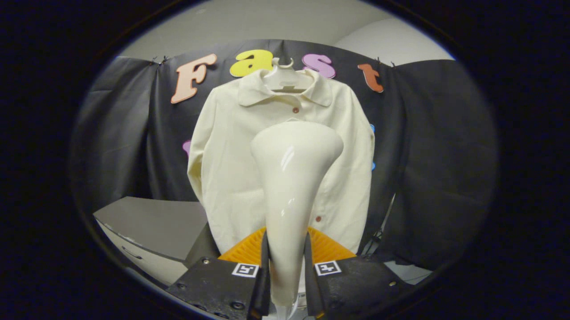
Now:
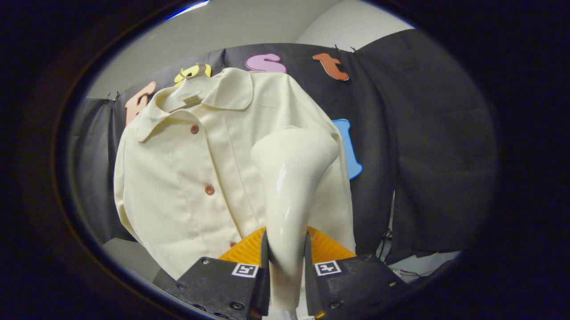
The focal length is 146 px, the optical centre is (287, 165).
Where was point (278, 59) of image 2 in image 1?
[329, 62]
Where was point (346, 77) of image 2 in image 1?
[381, 90]
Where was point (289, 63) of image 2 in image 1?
[337, 67]
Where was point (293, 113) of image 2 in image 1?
[352, 118]
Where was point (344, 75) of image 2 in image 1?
[379, 88]
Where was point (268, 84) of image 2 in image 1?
[340, 92]
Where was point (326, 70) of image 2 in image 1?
[366, 80]
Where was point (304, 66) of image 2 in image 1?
[349, 72]
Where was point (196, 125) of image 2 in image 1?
[297, 108]
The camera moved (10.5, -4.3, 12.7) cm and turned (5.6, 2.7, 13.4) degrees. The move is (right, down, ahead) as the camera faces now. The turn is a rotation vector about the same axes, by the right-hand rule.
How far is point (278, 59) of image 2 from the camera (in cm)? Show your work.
Same point in image 1: (329, 62)
Lens distortion: too large to triangulate
Depth by eye ≈ 55.8 cm
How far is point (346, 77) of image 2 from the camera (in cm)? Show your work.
Same point in image 1: (381, 90)
Lens distortion: too large to triangulate
Depth by eye ≈ 64.6 cm
